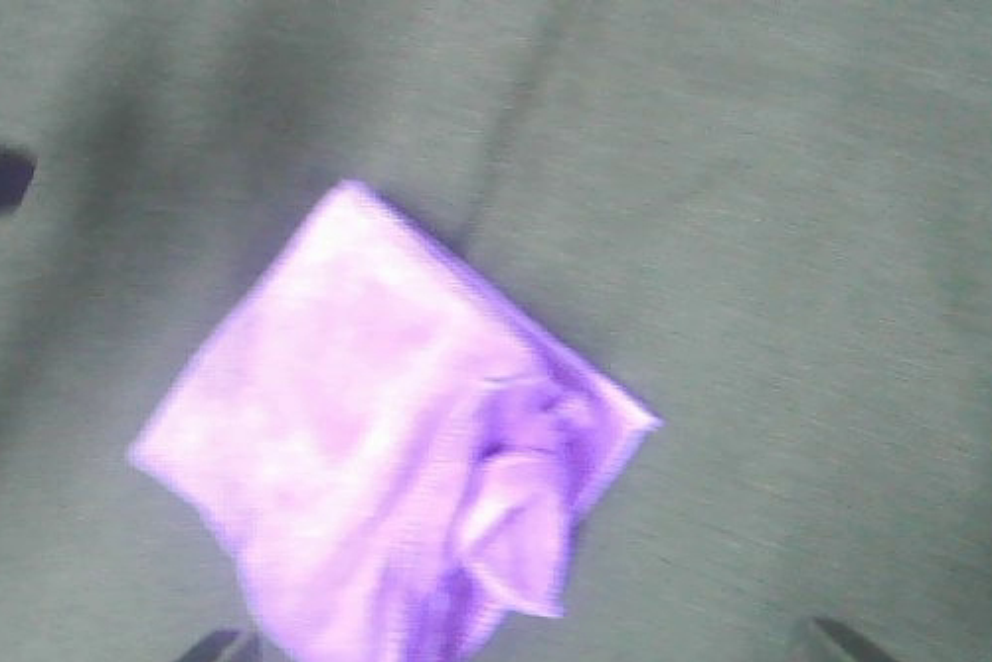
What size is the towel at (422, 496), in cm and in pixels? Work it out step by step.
Physical size ≈ 17.3 cm
Edge pixels: (216, 331), (560, 607)
Size in pixels = √((560 − 216)² + (607 − 331)²) = 441 px
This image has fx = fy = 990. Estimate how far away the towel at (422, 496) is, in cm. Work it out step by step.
Depth = focal length × physical size ÷ size in pixels = 990 × 17.3 ÷ 441 = 38.8 cm
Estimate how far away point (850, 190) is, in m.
0.360
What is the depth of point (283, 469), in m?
0.373
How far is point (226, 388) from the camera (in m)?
0.386
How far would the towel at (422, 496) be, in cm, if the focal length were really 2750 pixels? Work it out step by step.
Depth = focal length × physical size ÷ size in pixels = 2750 × 17.3 ÷ 441 = 107.9 cm
